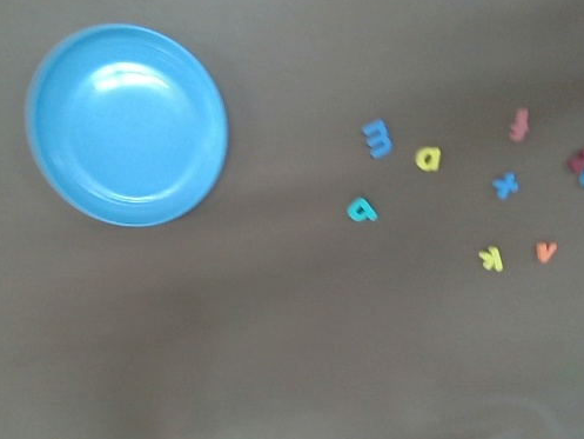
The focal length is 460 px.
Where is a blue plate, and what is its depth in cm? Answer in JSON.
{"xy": [127, 122], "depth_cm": 48.0}
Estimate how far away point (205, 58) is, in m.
0.469
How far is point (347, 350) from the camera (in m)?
0.618
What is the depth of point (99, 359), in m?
0.587
